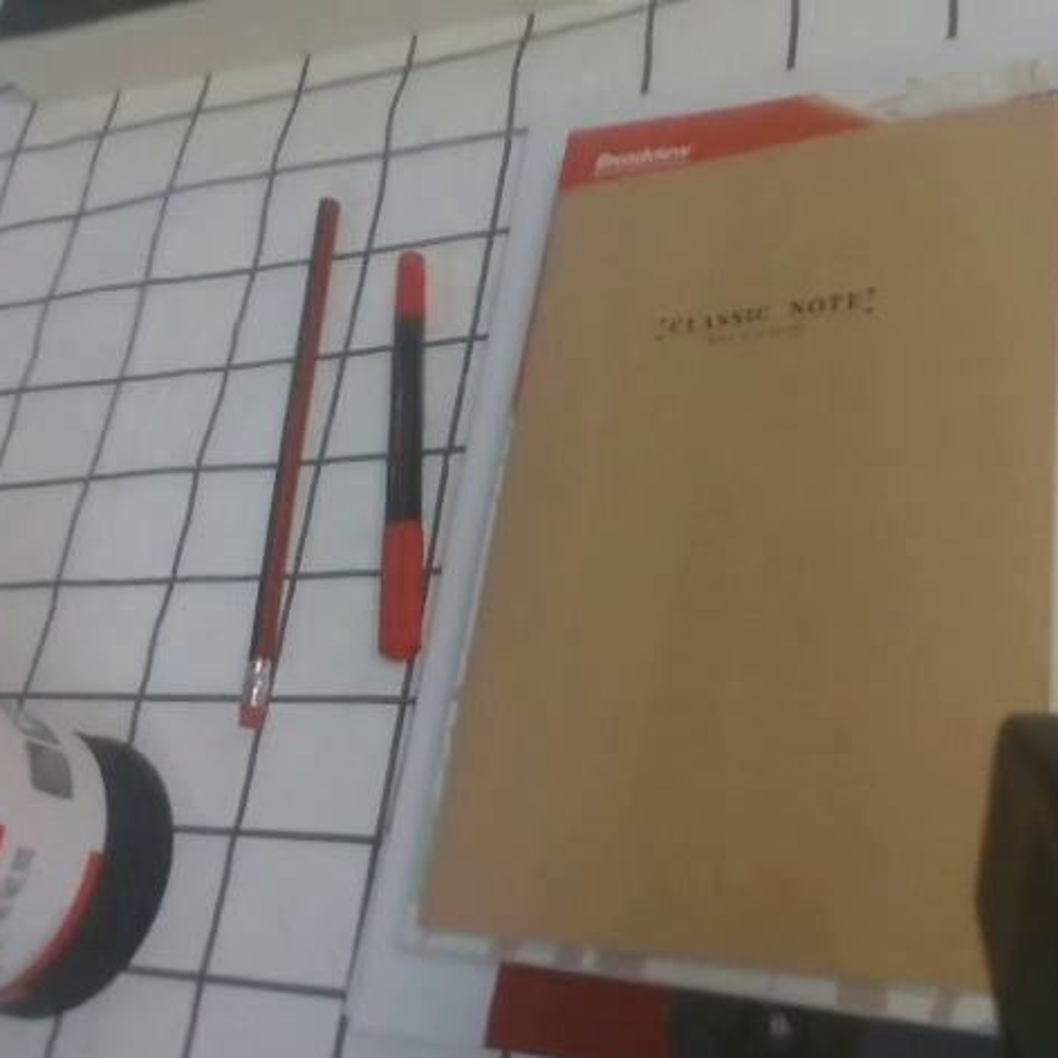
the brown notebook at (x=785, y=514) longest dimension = 8.3 inches
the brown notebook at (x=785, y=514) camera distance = 12.5 inches
